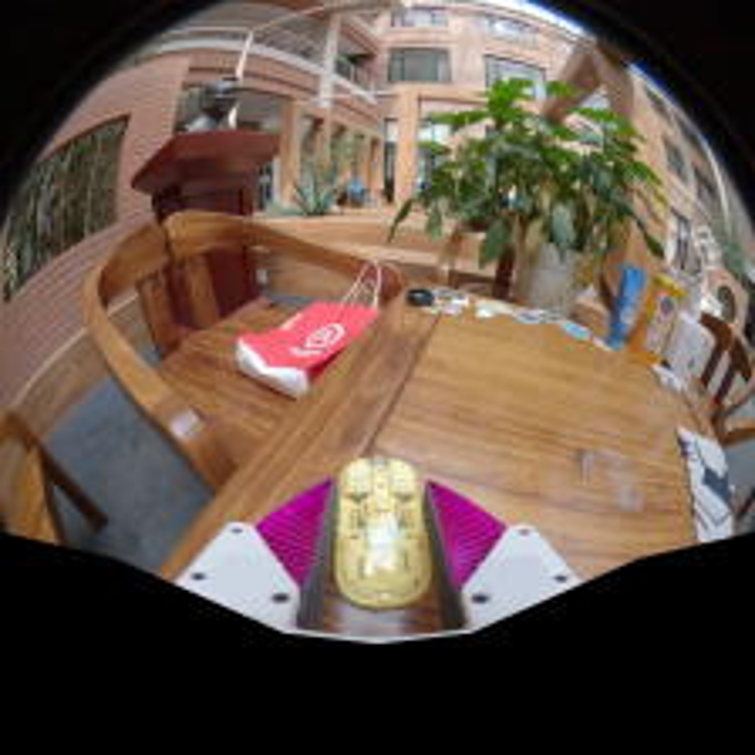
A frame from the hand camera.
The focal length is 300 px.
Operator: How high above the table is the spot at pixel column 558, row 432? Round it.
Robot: about 0 cm
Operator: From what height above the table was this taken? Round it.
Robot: about 19 cm
